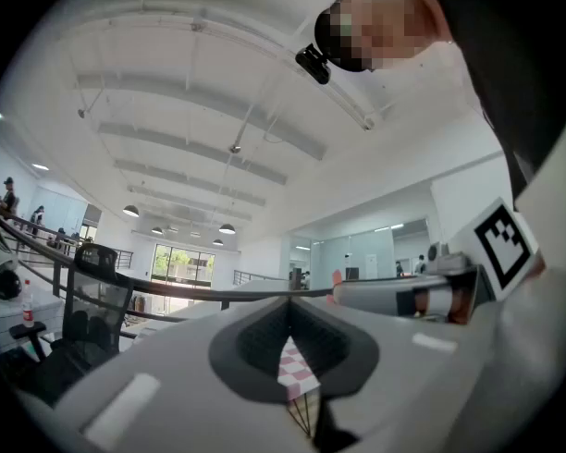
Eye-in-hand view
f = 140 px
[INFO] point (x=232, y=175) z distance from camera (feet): 12.0
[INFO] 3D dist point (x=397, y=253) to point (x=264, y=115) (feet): 19.0
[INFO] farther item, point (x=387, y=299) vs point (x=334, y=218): point (x=334, y=218)
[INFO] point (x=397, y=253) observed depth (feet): 13.8
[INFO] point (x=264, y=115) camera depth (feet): 6.6
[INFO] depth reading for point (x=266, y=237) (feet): 14.7
